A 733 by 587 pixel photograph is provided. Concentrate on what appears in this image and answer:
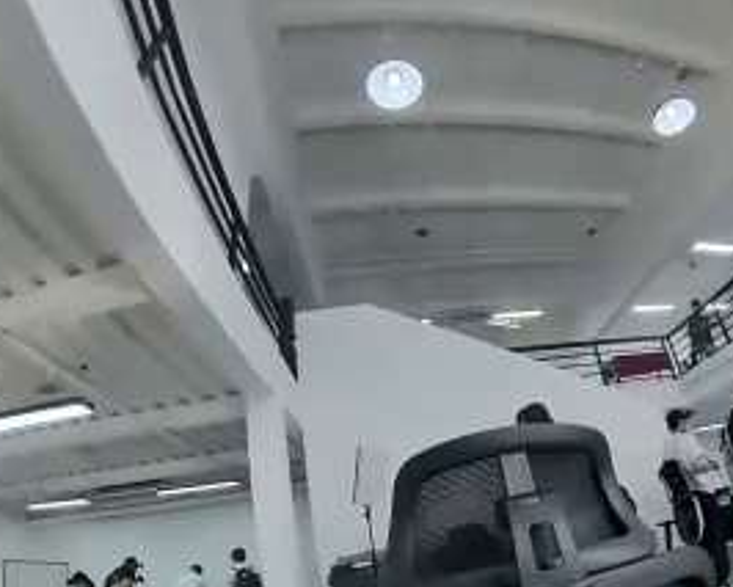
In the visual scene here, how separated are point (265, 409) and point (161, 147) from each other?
194.8 centimetres

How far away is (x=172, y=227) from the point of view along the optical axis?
5.743 feet

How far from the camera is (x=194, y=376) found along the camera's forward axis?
3.11m

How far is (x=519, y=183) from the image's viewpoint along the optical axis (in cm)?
639.1

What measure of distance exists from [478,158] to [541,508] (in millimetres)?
6255

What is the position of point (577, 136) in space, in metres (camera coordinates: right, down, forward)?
(2.868, -2.442, 5.650)

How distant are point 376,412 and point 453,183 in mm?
3973

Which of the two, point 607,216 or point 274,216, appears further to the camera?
point 607,216

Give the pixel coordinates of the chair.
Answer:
(516, 533)

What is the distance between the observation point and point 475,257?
766.1cm

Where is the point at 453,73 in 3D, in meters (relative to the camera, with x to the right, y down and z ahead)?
(0.903, -2.687, 4.976)

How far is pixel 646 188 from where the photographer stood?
6.15 m

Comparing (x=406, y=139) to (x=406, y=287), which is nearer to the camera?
(x=406, y=139)

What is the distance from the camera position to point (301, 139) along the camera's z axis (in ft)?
18.58

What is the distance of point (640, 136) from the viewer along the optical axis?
215.35 inches

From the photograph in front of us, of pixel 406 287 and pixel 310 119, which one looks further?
pixel 406 287

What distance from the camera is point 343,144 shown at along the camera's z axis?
5778mm

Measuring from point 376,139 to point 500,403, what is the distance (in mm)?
3854
